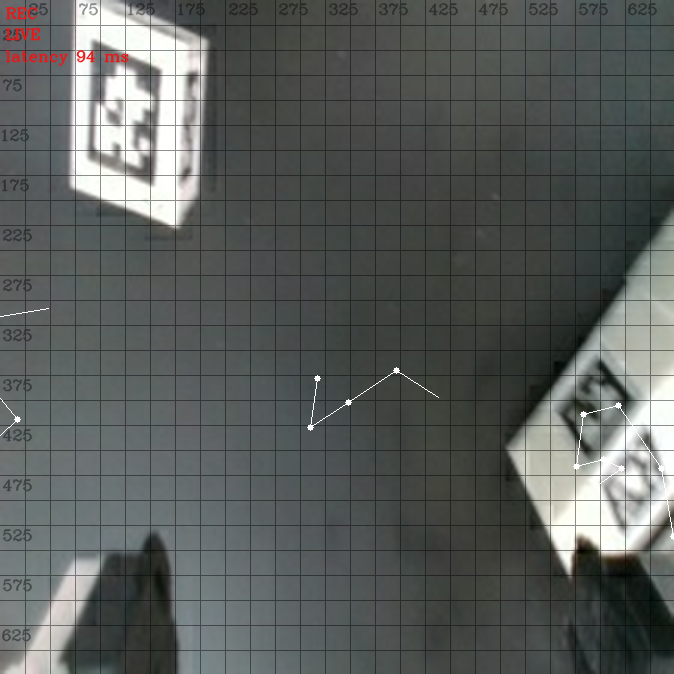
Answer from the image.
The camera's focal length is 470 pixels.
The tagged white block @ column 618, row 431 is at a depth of 0.167 m.
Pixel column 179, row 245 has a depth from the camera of 0.176 m.
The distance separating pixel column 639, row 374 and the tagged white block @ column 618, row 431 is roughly 0.014 m.
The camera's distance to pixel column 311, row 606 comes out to 0.209 m.
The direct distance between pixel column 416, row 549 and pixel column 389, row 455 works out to 0.029 m.
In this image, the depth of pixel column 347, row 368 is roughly 0.190 m.
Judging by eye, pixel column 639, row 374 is 0.169 m from the camera.
